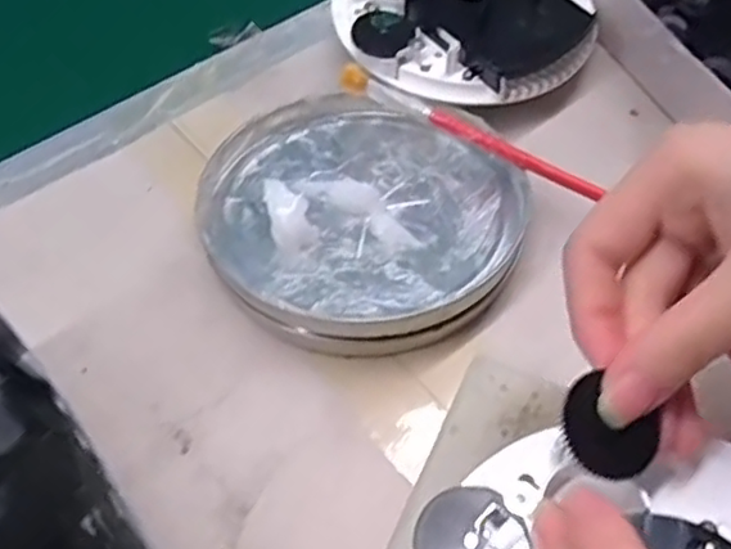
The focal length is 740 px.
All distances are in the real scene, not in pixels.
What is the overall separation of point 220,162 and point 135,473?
0.128 metres

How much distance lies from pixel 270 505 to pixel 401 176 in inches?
5.66

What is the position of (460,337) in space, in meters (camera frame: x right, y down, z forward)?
(0.036, 0.024, 0.280)

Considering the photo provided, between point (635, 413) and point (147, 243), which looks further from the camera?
point (147, 243)

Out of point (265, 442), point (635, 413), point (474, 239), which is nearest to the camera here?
point (635, 413)

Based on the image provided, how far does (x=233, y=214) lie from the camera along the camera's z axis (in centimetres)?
30.5

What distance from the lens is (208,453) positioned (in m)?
0.262

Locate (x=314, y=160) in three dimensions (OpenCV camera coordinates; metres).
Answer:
(-0.022, -0.050, 0.326)

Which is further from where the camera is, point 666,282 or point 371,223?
point 371,223

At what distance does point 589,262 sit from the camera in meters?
0.198

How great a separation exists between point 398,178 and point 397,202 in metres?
0.015

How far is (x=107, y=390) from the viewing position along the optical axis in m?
0.279

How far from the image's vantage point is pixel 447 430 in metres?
0.231

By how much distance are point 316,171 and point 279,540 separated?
0.152 meters

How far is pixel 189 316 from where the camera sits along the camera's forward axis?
29.5 cm

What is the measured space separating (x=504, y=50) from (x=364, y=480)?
0.644 feet

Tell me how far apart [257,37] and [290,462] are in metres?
0.230

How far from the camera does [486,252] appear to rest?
0.944 feet

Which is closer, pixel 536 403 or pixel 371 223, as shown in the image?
pixel 536 403

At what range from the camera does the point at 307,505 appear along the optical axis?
9.88 inches

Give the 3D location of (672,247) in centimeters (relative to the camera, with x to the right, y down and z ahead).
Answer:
(8.3, -0.7, 19.5)

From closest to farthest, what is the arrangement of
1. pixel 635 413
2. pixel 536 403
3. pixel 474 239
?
pixel 635 413 < pixel 536 403 < pixel 474 239

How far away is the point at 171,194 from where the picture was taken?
32.9 centimetres
